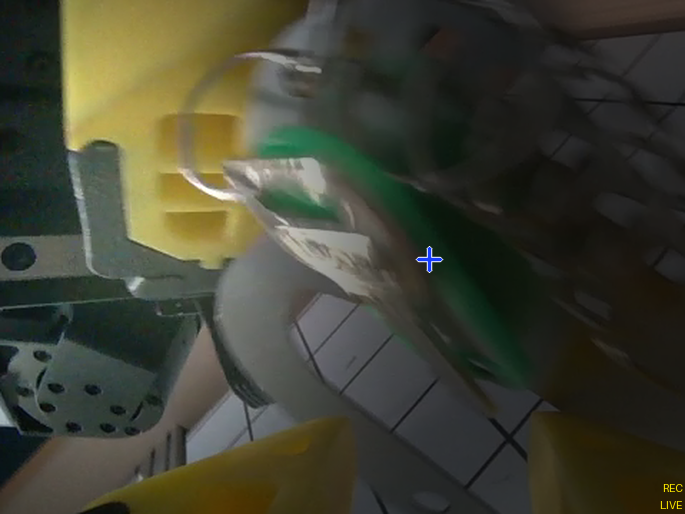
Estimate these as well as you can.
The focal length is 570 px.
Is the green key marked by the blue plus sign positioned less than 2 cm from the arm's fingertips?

No.

